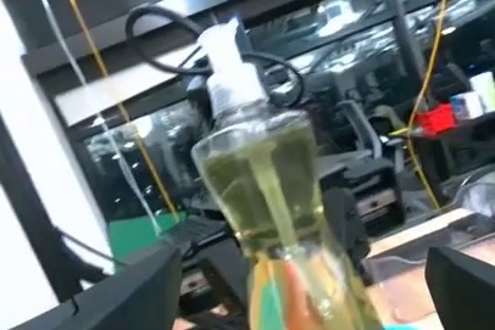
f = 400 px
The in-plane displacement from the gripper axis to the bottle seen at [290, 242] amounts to 2 mm left and 35 mm down.
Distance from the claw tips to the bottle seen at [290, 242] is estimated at 85 mm.
